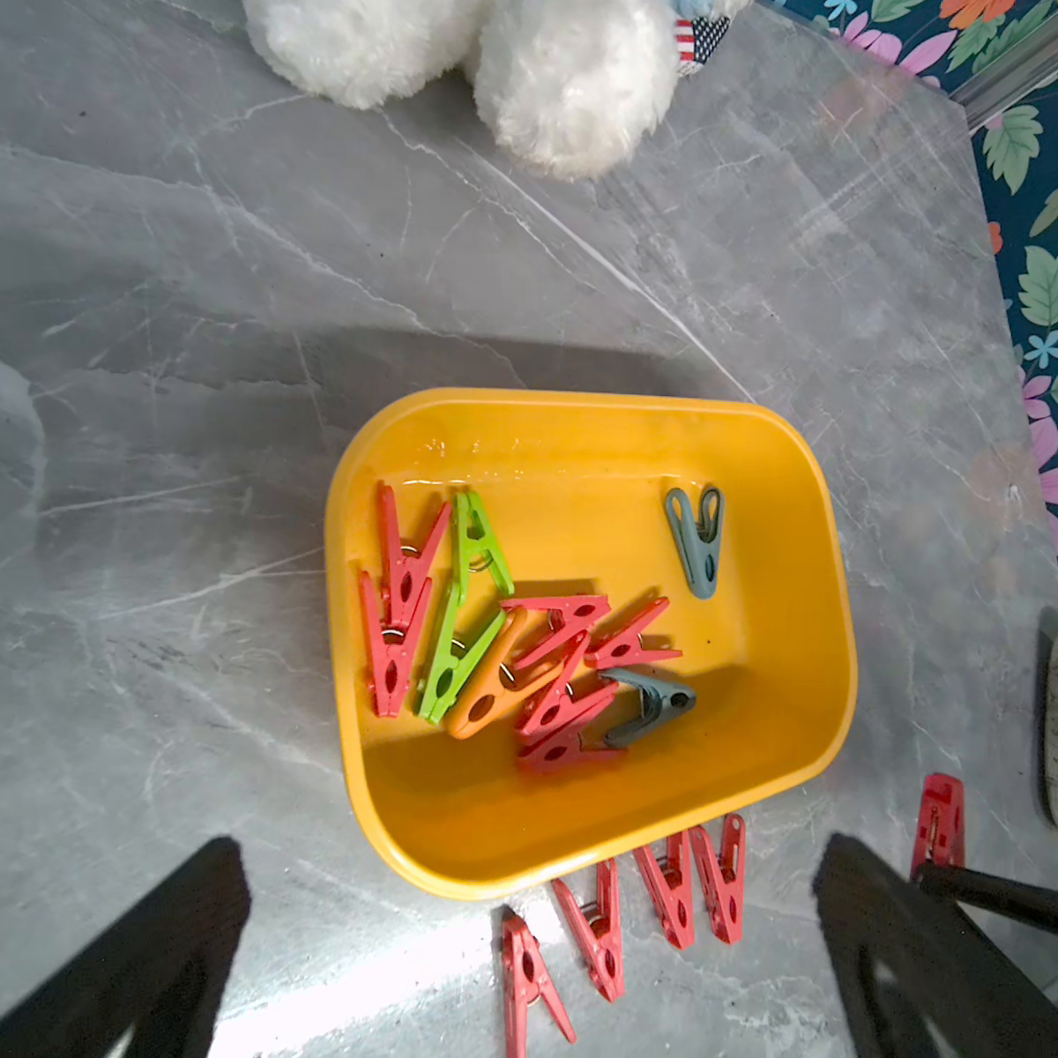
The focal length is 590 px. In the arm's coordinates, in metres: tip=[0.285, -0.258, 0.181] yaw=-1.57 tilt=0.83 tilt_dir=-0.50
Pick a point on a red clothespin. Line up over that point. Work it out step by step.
Red clothespin: at (598, 931)
Where the gripper would land: (351, 757)
Error right in the image ≈ 0.113 m
Error up in the image ≈ -0.076 m
Image right, in the arm's axes = (cos(yaw), sin(yaw)) = (cos(-1.57), sin(-1.57)) = (0.001, -1.000)
Image up, in the arm's axes = (-sin(yaw), cos(yaw)) = (1.000, 0.001)
Move = error right × image right + error up × image up = 0.113 × (0.001, -1.000) + (-0.076) × (1.000, 0.001) = (-0.076, -0.113) m
Goal = tip + move = (0.285, -0.258) + (-0.076, -0.113) = (0.209, -0.371) m
Distance to move = √((-0.076)² + (-0.113)²) = 0.136 m
Lined up to begin with (within 0.02 m)? 0.136 ≥ 0.02, so no
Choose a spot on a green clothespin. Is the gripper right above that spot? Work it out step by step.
Green clothespin: at (474, 534)
Where the gripper would land: (351, 757)
Error right in the image ≈ 0.047 m
Error up in the image ≈ 0.090 m
Image right, in the arm's axes = (cos(yaw), sin(yaw)) = (cos(-1.57), sin(-1.57)) = (0.001, -1.000)
Image up, in the arm's axes = (-sin(yaw), cos(yaw)) = (1.000, 0.001)
Move = error right × image right + error up × image up = 0.047 × (0.001, -1.000) + 0.090 × (1.000, 0.001) = (0.090, -0.047) m
Goal = tip + move = (0.285, -0.258) + (0.090, -0.047) = (0.375, -0.305) m
Distance to move = √(0.090² + (-0.047)²) = 0.102 m
Lined up (within 0.02 m)? 0.102 ≥ 0.02, so no
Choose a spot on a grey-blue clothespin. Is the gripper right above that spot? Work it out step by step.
Grey-blue clothespin: at (697, 534)
Where the gripper would land: (351, 757)
Error right in the image ≈ 0.169 m
Error up in the image ≈ 0.100 m
Image right, in the arm's axes = (cos(yaw), sin(yaw)) = (cos(-1.57), sin(-1.57)) = (0.001, -1.000)
Image up, in the arm's axes = (-sin(yaw), cos(yaw)) = (1.000, 0.001)
Move = error right × image right + error up × image up = 0.169 × (0.001, -1.000) + 0.100 × (1.000, 0.001) = (0.100, -0.169) m
Goal = tip + move = (0.285, -0.258) + (0.100, -0.169) = (0.385, -0.427) m
Distance to move = √(0.100² + (-0.169)²) = 0.196 m
Lined up (within 0.02 m)? 0.196 ≥ 0.02, so no
